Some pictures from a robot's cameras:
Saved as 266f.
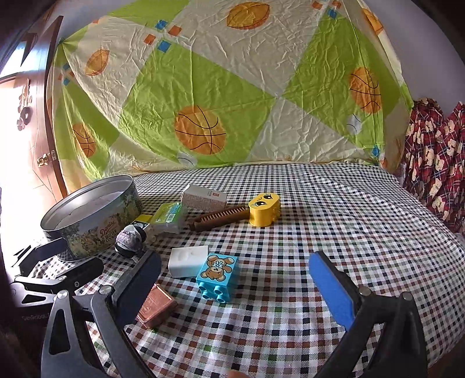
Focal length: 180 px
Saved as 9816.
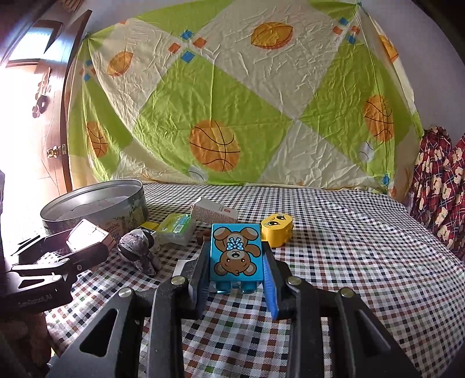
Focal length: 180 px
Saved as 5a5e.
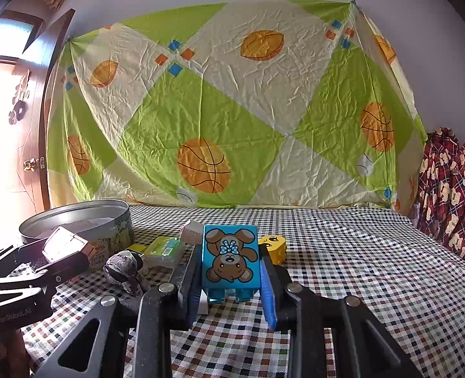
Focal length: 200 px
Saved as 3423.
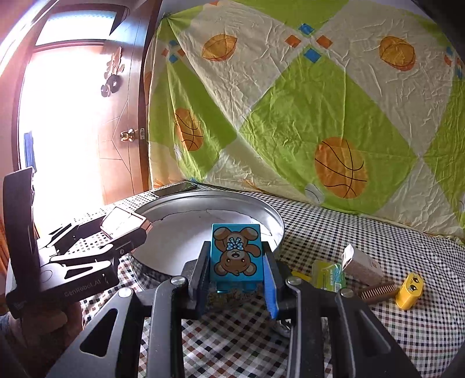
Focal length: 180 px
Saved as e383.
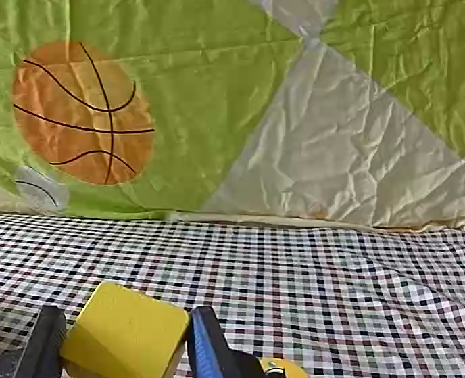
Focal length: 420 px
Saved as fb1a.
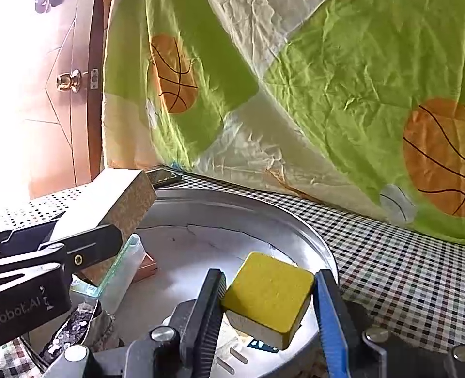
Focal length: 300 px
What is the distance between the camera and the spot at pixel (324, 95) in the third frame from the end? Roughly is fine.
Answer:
35 centimetres
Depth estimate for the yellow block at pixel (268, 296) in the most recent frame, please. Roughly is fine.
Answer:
10 centimetres
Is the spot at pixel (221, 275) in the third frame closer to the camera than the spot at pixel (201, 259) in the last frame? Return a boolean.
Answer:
True
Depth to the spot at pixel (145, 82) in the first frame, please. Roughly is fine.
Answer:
42 centimetres
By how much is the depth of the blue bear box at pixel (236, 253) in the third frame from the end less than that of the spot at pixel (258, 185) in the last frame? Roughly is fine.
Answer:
43 centimetres
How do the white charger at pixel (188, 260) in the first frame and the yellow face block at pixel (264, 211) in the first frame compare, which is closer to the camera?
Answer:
The white charger
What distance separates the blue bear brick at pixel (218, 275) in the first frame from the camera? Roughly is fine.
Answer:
15 centimetres
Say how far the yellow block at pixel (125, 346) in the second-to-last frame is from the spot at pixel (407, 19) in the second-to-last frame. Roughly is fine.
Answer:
44 centimetres
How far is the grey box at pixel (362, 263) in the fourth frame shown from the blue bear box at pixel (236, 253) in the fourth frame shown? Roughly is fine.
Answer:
22 centimetres
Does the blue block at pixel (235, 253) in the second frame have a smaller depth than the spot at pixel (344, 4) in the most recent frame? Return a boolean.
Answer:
True
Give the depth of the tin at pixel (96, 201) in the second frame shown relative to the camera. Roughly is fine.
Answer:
39 centimetres
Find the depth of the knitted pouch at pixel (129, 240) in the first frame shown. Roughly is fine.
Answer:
19 centimetres
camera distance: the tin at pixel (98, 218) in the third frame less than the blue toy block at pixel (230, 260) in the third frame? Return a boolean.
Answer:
False
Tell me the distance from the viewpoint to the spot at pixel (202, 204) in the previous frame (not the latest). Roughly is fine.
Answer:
46 centimetres
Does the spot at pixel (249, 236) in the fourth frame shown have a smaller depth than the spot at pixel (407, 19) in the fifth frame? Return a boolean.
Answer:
True
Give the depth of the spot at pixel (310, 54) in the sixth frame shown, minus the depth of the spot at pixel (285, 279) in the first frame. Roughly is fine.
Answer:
22 centimetres
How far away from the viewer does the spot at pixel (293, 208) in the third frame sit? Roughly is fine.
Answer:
54 centimetres
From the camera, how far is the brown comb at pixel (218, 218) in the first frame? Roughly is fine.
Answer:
28 centimetres
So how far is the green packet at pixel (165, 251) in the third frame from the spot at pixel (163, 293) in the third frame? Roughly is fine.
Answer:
21 centimetres
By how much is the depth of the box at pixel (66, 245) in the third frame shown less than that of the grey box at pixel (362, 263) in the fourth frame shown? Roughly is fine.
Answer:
7 centimetres
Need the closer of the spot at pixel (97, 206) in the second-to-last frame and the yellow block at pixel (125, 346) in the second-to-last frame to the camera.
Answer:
The yellow block at pixel (125, 346) in the second-to-last frame
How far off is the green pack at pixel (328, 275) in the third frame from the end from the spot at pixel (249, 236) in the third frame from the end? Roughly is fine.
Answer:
18 centimetres
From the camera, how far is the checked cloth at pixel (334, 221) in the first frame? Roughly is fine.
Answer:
25 centimetres
